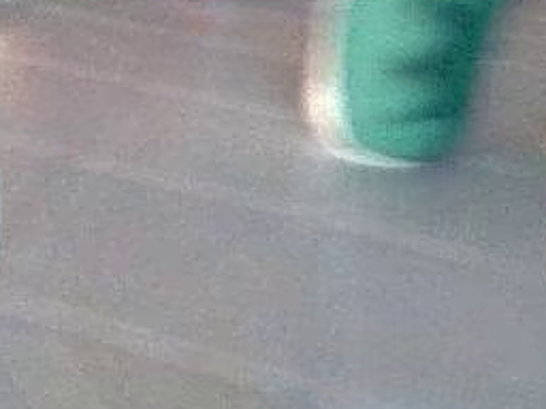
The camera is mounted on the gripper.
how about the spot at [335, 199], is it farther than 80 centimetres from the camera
nope
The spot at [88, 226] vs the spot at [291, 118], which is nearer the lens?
the spot at [88, 226]
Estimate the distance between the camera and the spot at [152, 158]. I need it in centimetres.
37.3 centimetres
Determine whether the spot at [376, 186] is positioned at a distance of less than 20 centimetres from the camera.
nope
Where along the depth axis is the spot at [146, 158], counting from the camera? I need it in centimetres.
37.2 centimetres
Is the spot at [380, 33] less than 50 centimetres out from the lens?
yep
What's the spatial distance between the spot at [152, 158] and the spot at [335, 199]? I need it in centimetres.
8.1 centimetres
